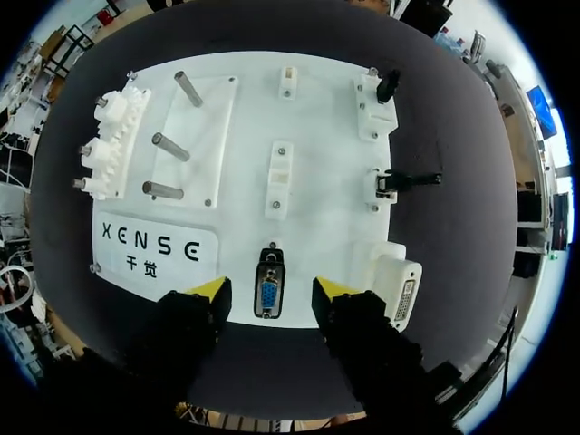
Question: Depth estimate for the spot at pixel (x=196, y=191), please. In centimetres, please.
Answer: Depth: 13.4 cm.

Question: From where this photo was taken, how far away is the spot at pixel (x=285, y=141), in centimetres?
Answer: It's 14.0 cm away.

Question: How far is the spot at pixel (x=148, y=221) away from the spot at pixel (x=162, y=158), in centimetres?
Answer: Around 5.5 cm, point to point.

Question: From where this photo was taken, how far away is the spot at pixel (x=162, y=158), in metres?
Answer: Depth: 0.136 m.

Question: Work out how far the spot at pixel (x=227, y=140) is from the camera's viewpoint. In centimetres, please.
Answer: It's roughly 14.1 cm from the lens.

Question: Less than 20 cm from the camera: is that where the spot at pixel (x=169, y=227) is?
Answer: Yep.

